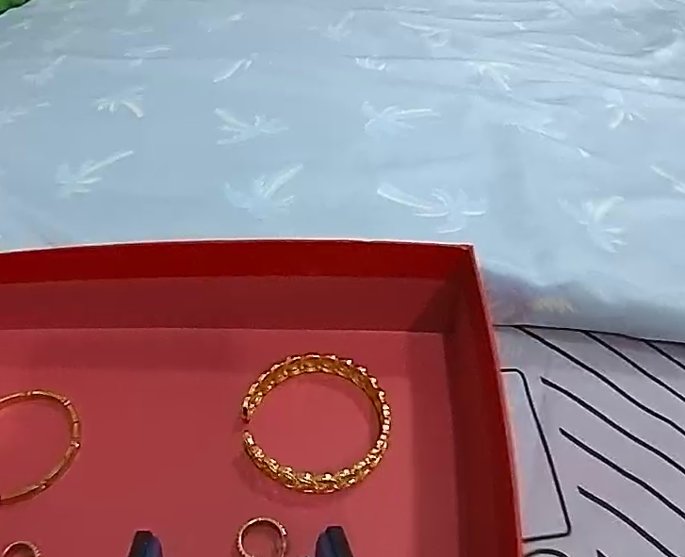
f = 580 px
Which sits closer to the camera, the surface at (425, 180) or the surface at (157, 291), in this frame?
the surface at (157, 291)
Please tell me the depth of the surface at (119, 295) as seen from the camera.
~9.5 inches
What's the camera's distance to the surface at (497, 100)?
~14.0 inches
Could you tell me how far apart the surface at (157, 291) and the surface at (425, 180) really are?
~5.4 inches
